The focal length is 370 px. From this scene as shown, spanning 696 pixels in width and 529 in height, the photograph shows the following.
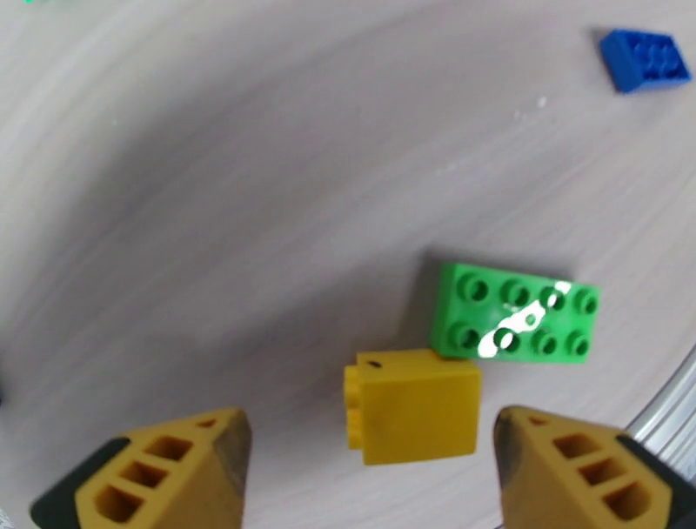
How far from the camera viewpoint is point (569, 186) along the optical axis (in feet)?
0.45

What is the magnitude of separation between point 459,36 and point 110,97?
167mm

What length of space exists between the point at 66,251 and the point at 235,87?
114mm

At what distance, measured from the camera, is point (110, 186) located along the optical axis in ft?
0.43

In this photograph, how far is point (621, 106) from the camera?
0.454 ft

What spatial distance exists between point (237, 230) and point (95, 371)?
10.6cm

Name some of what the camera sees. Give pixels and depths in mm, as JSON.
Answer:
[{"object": "green brick", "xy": [513, 313], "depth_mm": 116}, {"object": "yellow brick", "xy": [418, 405], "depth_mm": 103}]

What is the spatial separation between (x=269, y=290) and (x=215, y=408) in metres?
0.06

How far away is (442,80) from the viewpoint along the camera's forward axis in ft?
0.44

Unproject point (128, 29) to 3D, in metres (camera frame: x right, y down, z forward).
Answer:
(-0.125, -0.118, 0.130)

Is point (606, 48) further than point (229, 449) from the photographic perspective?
Yes

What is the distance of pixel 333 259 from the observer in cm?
13.4

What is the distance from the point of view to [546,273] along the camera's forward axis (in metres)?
0.14

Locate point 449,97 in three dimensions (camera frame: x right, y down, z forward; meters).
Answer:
(0.035, -0.062, 0.135)

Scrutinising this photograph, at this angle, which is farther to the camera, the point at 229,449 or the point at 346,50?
the point at 346,50

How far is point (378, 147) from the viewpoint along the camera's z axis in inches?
5.29

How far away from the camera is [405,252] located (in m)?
0.14
